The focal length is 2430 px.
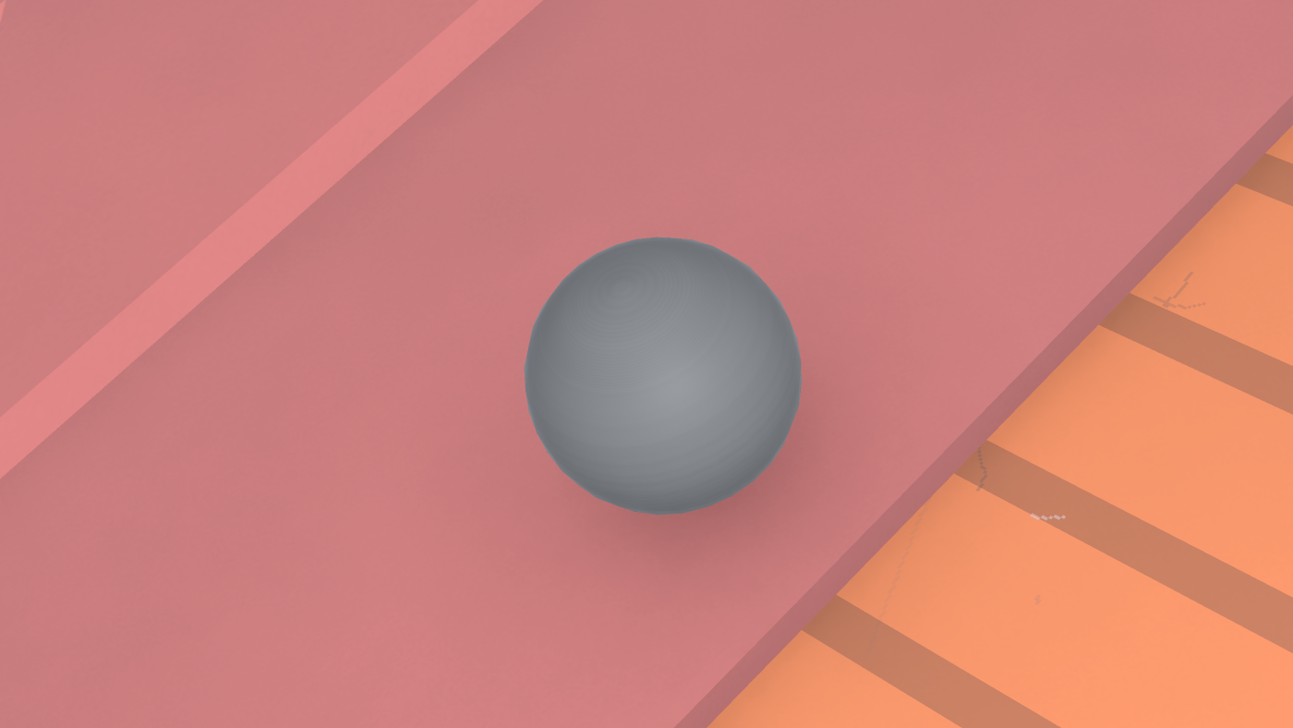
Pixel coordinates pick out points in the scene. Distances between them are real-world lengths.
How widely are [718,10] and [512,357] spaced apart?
0.087m

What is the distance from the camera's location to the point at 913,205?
423mm

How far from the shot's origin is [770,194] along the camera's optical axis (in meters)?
0.435

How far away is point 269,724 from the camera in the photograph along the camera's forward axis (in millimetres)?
394

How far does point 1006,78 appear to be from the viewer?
43.6 cm

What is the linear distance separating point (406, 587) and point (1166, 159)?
0.147 meters

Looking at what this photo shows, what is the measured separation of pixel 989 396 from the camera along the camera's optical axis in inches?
15.44

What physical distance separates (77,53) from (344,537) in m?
0.138

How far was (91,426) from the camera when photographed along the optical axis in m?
0.450

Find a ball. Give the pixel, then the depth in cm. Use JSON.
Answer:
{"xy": [662, 375], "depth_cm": 36.4}

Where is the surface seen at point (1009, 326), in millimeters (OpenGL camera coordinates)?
(60, 6, -400)

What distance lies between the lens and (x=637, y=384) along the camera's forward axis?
36.4cm

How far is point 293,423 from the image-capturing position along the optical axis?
17.11 inches

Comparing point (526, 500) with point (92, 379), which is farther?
point (526, 500)

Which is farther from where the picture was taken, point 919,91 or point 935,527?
point 919,91

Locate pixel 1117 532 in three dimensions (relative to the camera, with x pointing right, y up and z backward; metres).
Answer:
(0.073, -0.026, -0.377)

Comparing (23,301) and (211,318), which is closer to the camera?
(23,301)

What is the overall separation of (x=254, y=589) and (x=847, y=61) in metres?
0.145
